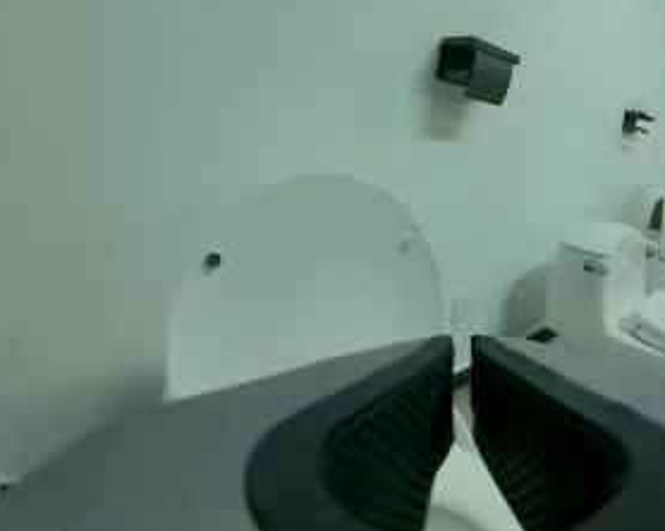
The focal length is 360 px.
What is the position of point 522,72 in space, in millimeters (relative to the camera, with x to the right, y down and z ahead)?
(502, -522, 790)

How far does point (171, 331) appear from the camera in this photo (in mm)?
388

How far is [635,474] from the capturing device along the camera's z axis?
0.143 ft

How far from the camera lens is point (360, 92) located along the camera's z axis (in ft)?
2.169

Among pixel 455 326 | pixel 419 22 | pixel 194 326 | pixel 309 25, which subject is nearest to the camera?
pixel 194 326

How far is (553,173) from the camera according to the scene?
3.358ft

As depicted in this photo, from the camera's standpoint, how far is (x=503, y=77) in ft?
2.158

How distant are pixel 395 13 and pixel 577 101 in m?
0.790

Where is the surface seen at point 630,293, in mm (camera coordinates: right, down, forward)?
(937, 152, 931)

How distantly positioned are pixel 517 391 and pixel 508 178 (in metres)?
1.010

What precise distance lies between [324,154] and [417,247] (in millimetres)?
306

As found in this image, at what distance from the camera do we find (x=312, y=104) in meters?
0.639

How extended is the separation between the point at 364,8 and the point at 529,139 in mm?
647

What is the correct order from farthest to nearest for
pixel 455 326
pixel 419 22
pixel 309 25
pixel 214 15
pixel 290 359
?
pixel 455 326 > pixel 419 22 > pixel 309 25 > pixel 214 15 > pixel 290 359

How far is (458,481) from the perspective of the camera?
47.9cm

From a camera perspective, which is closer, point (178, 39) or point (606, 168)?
point (178, 39)

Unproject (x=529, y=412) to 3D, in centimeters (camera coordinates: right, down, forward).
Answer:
(4.2, 3.6, 7.5)

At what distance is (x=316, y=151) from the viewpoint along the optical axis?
0.687 metres

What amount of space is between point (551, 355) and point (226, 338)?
0.381m

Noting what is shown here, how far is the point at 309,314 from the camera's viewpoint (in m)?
0.461

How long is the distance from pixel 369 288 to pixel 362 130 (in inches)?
14.46

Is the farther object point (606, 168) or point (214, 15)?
point (606, 168)

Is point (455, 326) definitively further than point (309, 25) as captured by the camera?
Yes
